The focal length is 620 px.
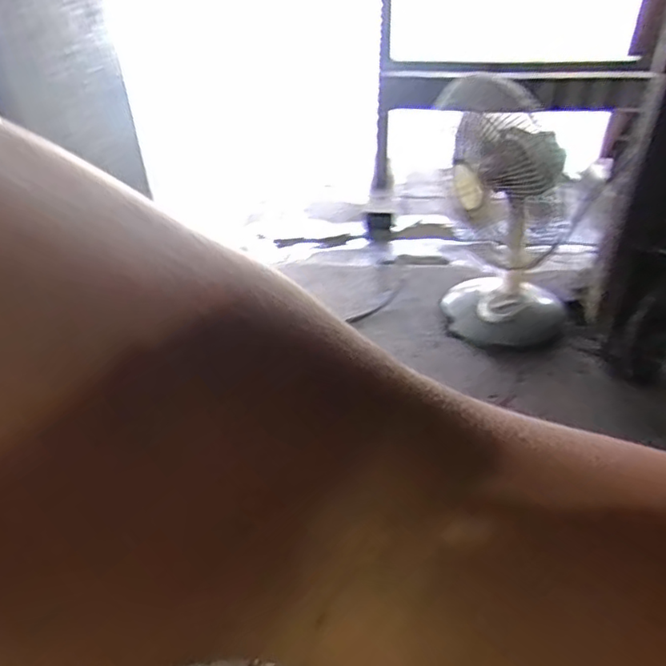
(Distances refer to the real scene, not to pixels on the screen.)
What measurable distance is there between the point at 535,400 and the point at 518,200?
45.7cm

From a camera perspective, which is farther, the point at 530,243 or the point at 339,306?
the point at 530,243

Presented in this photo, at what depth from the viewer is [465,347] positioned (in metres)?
1.609

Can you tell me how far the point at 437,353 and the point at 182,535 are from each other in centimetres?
152.0

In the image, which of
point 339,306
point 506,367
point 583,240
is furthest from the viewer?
point 583,240

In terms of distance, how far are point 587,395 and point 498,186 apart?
50.2cm

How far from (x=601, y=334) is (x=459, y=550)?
1.556m

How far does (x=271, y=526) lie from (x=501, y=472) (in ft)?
0.150

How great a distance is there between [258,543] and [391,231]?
2.811m

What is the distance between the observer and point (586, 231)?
2.520 m

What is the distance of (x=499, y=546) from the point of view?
0.115m

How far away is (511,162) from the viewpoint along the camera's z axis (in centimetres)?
132.1

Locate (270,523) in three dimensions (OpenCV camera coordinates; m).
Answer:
(-0.012, 0.036, 0.117)

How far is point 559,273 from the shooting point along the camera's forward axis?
1.908 meters

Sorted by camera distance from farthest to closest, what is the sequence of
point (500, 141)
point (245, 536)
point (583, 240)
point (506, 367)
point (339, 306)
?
point (583, 240) → point (339, 306) → point (506, 367) → point (500, 141) → point (245, 536)

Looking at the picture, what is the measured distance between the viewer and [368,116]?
278.4cm

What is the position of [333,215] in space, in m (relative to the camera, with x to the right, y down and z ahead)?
(0.002, -0.516, 2.745)

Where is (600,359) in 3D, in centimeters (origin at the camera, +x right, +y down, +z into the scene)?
(66.0, 6.6, 153.7)

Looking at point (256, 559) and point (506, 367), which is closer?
point (256, 559)

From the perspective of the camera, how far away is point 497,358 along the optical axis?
1.568 metres

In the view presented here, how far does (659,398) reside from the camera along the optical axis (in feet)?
4.077

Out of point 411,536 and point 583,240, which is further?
point 583,240

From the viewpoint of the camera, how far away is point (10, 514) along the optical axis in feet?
0.332
